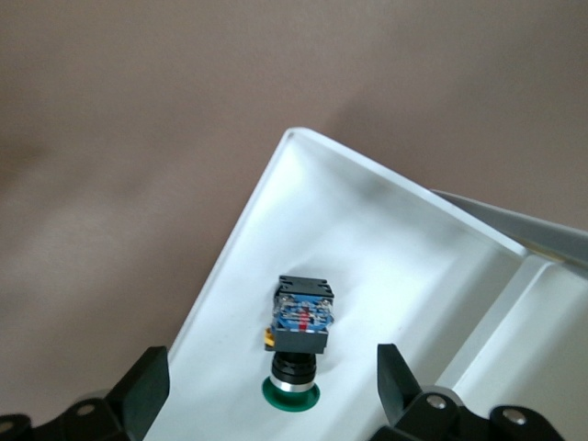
**Question:** Depth estimate for the green-capped dark button seen at (299, 344), please. A rough figure will do. Write numbers in words.
**Answer:** Twenty-two centimetres

**Question:** How much farther off is the spot at (32, 352) than the spot at (348, 155)? A rough figure will do. Write numbers in words.
**Answer:** Fourteen centimetres

**Question:** Now find how far the spot at (450, 342) is from the green-capped dark button seen at (299, 344). A rough figure will do. Write numbers in words.
**Answer:** Ten centimetres

**Question:** Work out how far the spot at (484, 398) is from the camera's viewpoint. A rough figure will do. Write numbers in words.
**Answer:** Nineteen centimetres

**Question:** What's the depth to the spot at (179, 300)? A rough figure will do. Write numbers in words.
**Answer:** Thirty-two centimetres

**Question:** In this picture, how far from the camera is the spot at (400, 255)? A rough figure will do. Write numbers in words.
**Answer:** Twenty-five centimetres

**Question:** Tell me which of the spot at (450, 342) and the spot at (514, 415) is more distant from the lens.
**Answer:** The spot at (450, 342)

**Question:** Distance from the spot at (32, 352) to the spot at (348, 155)? A rough figure will do. Write numbers in words.
**Answer:** Thirty-four centimetres

